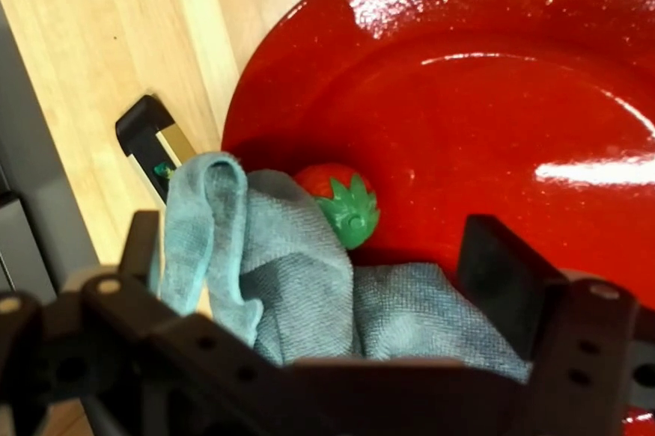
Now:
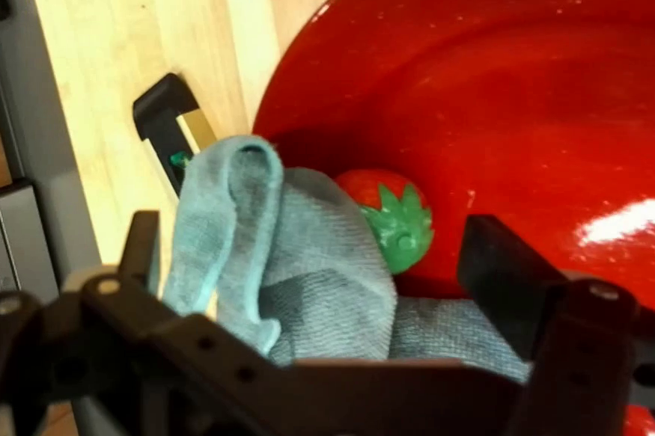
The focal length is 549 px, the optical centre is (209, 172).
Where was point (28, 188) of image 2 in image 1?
[16, 202]
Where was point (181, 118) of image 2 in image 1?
[160, 134]
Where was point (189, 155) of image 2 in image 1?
[170, 165]
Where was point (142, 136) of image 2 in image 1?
[126, 152]
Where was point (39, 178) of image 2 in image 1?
[25, 191]
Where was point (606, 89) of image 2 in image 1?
[496, 84]
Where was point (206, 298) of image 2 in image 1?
[198, 290]
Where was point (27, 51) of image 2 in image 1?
out of view
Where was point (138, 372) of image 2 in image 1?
on the gripper
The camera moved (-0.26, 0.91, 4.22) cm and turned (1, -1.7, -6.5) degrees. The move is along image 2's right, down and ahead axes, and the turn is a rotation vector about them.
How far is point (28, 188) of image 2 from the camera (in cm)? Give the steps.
In image 1: (16, 202)
Lens distortion: small
Corrected for the turn = (16, 202) rotated by (-1, 1.7, 6.5) degrees = (31, 190)
Shift in x = 31 - 28 = 3 px, too small to triangulate
Depth ≈ 247.7 cm
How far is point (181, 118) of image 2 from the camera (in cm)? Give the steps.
In image 1: (160, 134)
Lens distortion: small
Corrected for the turn = (160, 134) rotated by (-1, 1.7, 6.5) degrees = (180, 139)
Shift in y = 139 - 118 = 21 px
Pixels from centre = 139 - 172 = -33 px
Depth = (focal length × move down - pixels from centre × move ahead) / shift = (549 × 0.91 - (-33) × 4.22) / 21 = (499.59 - (-139.26)) / 21 = 638.85 / 21 = 30.4 cm
